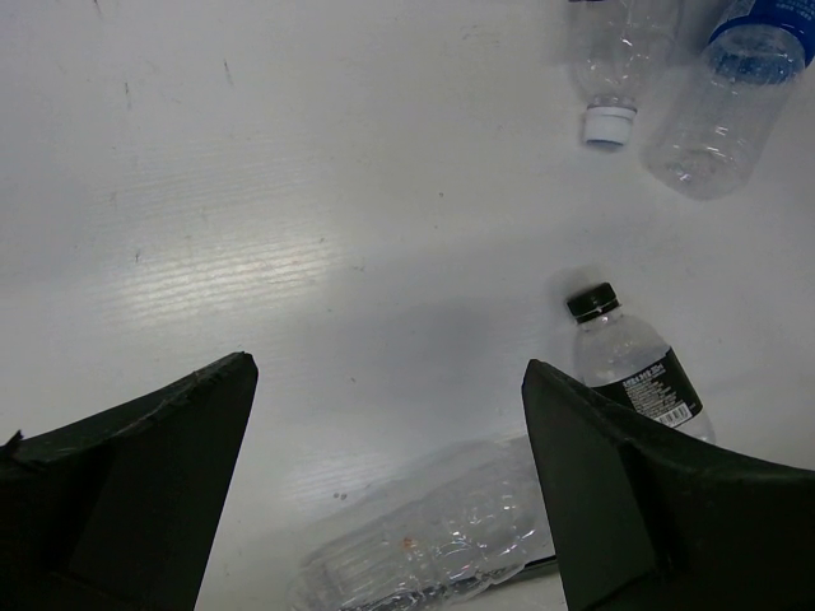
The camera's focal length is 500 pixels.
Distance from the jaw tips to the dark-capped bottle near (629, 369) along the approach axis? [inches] 3.7
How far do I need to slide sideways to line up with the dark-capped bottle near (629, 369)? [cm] right: 14.8
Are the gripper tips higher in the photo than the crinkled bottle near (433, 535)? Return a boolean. true
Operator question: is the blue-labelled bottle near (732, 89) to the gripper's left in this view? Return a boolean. false
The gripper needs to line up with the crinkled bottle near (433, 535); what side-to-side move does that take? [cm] right: 2.5
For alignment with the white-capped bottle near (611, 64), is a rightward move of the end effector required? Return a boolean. true
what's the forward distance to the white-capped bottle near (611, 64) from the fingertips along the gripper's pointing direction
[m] 0.279
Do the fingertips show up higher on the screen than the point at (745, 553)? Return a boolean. true
